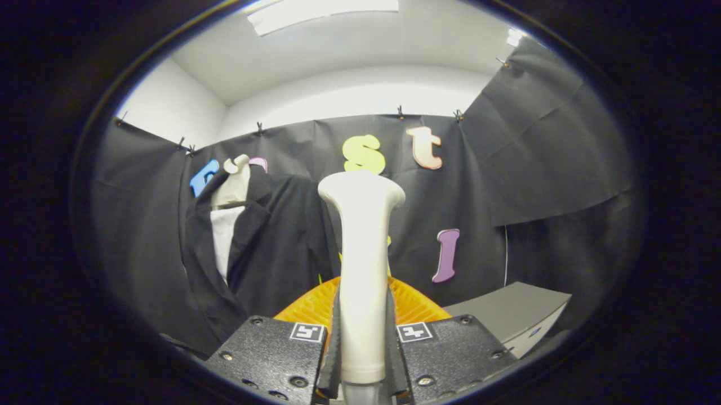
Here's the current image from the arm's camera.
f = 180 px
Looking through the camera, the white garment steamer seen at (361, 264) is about 114 mm away.
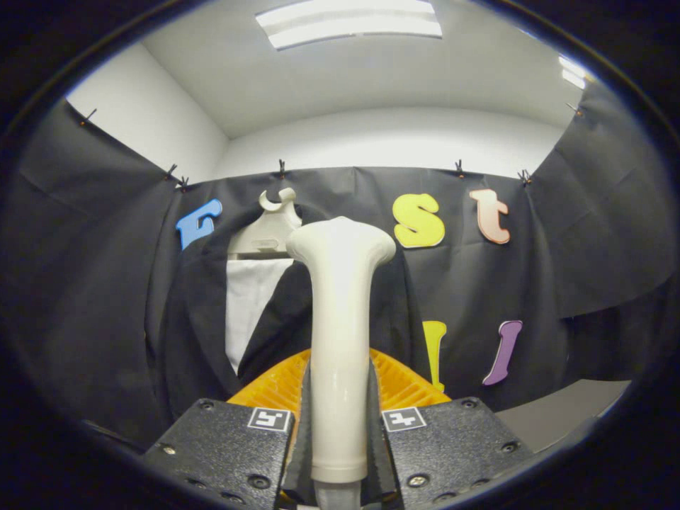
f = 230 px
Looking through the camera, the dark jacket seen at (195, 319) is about 256 mm away.
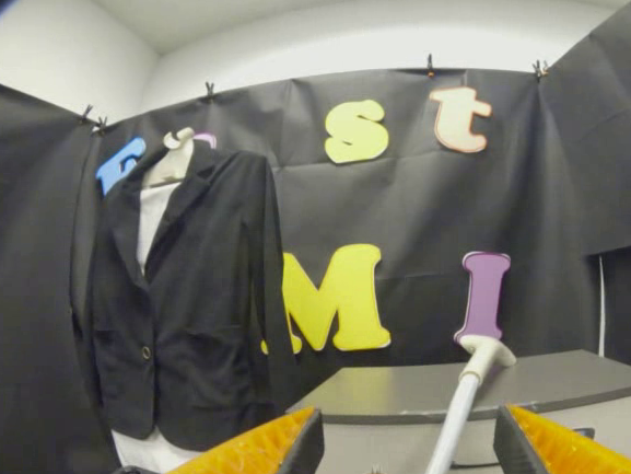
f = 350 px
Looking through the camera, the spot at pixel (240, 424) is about 477 mm away.
